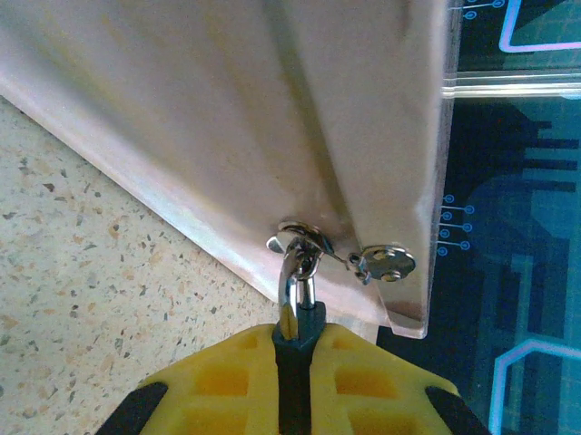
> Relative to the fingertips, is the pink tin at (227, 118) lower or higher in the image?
higher
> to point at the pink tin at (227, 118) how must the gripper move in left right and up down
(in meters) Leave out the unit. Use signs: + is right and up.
[-0.012, +0.061]
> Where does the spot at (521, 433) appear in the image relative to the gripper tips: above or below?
below
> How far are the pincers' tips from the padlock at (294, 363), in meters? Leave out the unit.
0.018
